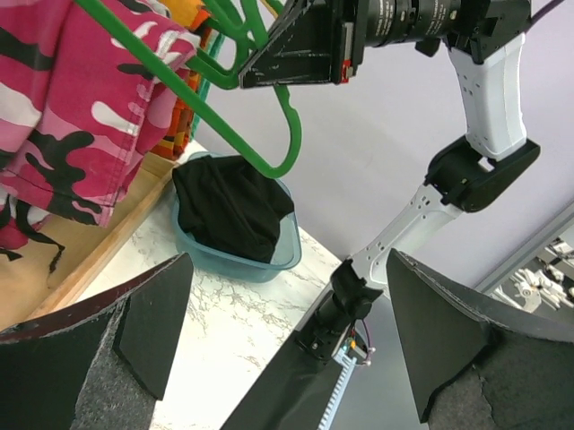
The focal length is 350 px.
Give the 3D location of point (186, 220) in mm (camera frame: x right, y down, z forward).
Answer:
(-187, 8, 618)

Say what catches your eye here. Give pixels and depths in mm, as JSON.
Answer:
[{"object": "hanging pink camouflage trousers", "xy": [63, 116], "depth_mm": 332}, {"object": "teal basin", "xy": [269, 269], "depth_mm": 605}]

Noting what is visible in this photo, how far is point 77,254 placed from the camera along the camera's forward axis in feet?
1.696

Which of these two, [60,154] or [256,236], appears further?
[256,236]

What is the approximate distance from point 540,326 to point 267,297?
2.028 feet

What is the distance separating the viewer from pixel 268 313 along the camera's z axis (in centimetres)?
64.0

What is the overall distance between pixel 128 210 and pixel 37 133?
0.995 feet

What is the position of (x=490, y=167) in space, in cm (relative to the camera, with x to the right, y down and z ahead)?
(27.9, -7.0, 49.1)

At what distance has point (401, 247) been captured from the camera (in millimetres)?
559

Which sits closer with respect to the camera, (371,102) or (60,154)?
(60,154)

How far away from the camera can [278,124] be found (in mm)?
967

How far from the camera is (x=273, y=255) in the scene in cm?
66.1

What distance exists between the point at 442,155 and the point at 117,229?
508 millimetres

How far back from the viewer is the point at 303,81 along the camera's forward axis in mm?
304

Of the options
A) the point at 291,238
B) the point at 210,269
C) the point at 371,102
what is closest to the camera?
the point at 210,269

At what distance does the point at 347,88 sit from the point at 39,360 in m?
0.895

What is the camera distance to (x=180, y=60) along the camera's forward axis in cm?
32.2

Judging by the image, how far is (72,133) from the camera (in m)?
0.333
